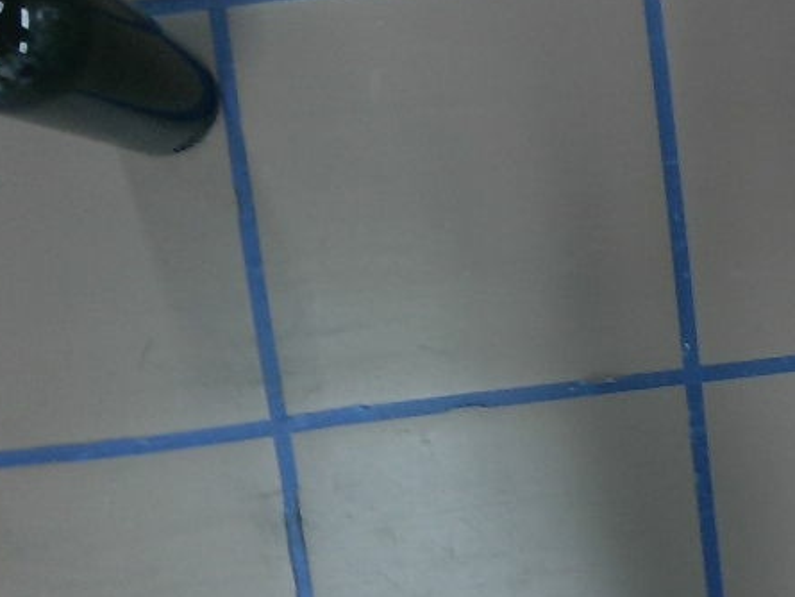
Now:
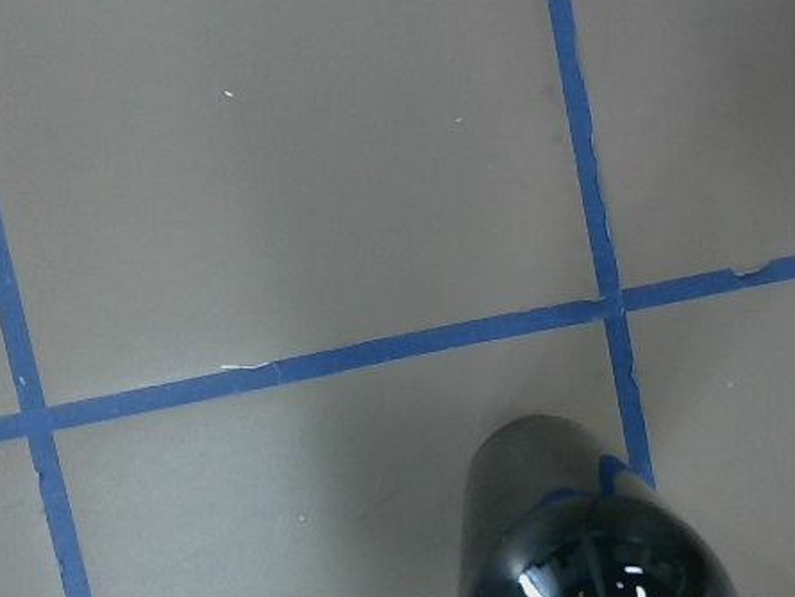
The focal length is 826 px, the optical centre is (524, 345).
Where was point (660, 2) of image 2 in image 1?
out of view
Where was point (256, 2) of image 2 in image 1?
out of view
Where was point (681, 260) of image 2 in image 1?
out of view
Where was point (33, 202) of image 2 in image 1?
[708, 222]
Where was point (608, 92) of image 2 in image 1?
out of view
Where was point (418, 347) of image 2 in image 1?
out of view
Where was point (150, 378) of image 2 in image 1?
[771, 351]
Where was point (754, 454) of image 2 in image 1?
out of view
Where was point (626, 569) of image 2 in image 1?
out of view
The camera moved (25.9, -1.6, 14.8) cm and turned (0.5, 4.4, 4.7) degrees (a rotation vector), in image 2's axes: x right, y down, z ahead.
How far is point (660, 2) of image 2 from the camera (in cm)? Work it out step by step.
In image 1: out of view, so can't triangulate
Estimated depth ~ 34.6 cm
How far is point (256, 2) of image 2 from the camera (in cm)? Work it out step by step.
In image 1: out of view, so can't triangulate
Estimated depth ~ 33.1 cm
